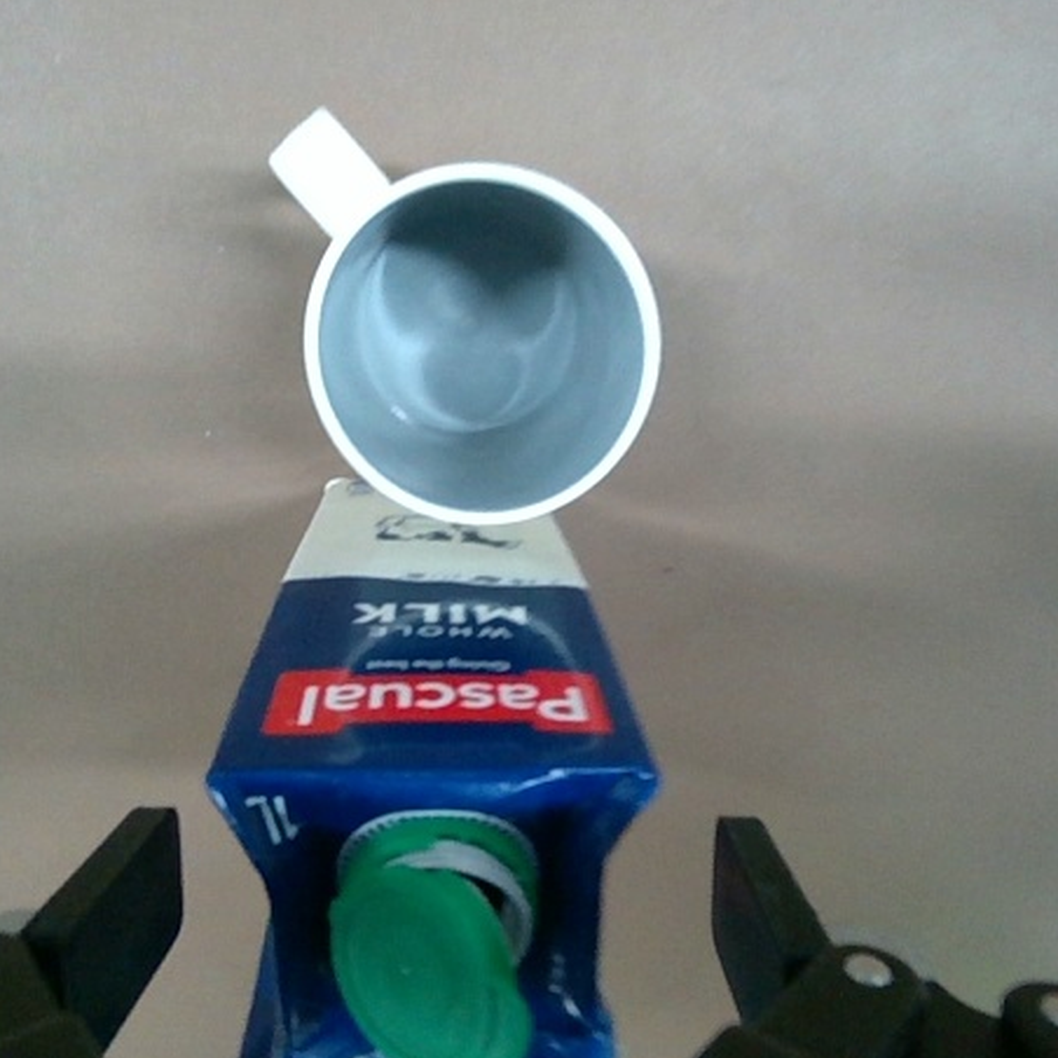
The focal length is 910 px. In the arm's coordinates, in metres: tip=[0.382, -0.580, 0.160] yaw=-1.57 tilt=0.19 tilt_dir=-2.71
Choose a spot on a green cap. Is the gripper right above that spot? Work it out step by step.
Green cap: at (422, 946)
Where the gripper would land: (448, 865)
Offset right in the picture: about -0.004 m
Offset up in the picture: about 0.012 m, after correcting for the viewing angle (in raw pixels, the point is below the landing spot)
Picture right, in the arm's axes = (cos(yaw), sin(yaw)) = (cos(-1.57), sin(-1.57)) = (0.001, -1.000)
Picture up, in the arm's axes = (-sin(yaw), cos(yaw)) = (1.000, 0.001)
Move = offset right * picture right + offset up * picture up = -0.004 * (0.001, -1.000) + 0.012 * (1.000, 0.001) = (0.012, 0.004) m
New position = tip + move = (0.382, -0.580) + (0.012, 0.004) = (0.394, -0.576) m
Distance to move = sqrt(0.012^2 + 0.004^2) = 0.013 m
Lined up (within 0.02 m)? 0.013 < 0.02, so yes
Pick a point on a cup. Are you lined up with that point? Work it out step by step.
Cup: at (481, 303)
Where the gripper would land: (448, 865)
Offset right in the picture: about 0.017 m
Offset up in the picture: about 0.095 m
Picture right, in the arm's axes = (cos(yaw), sin(yaw)) = (cos(-1.57), sin(-1.57)) = (0.001, -1.000)
Picture up, in the arm's axes = (-sin(yaw), cos(yaw)) = (1.000, 0.001)
Move = offset right * picture right + offset up * picture up = 0.017 * (0.001, -1.000) + 0.095 * (1.000, 0.001) = (0.095, -0.017) m
New position = tip + move = (0.382, -0.580) + (0.095, -0.017) = (0.477, -0.597) m
Distance to move = sqrt(0.095^2 + (-0.017)^2) = 0.097 m
Lined up (within 0.02 m)? 0.097 >= 0.02, so no
